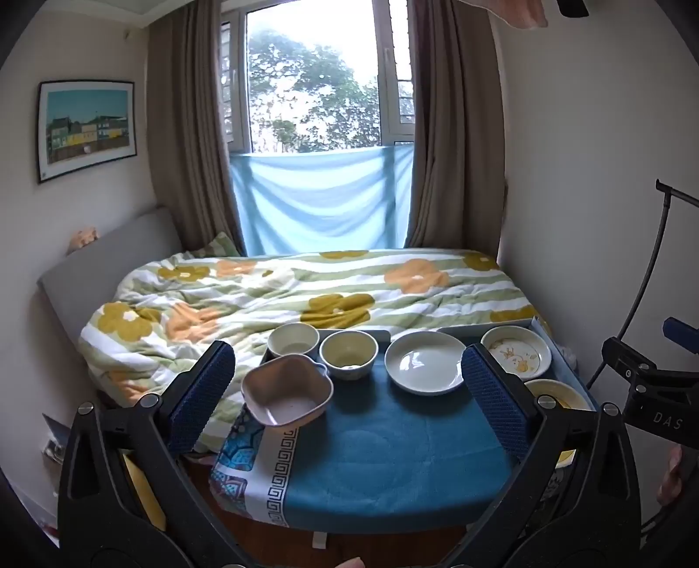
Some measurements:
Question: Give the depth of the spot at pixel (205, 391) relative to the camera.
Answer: 9.3 cm

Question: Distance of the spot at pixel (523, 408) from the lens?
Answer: 6.4 cm

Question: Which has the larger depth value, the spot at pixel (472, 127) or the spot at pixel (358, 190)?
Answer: The spot at pixel (358, 190)

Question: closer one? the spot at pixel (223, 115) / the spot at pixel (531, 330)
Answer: The spot at pixel (531, 330)

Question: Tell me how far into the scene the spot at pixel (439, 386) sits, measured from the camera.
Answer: 46.2 cm

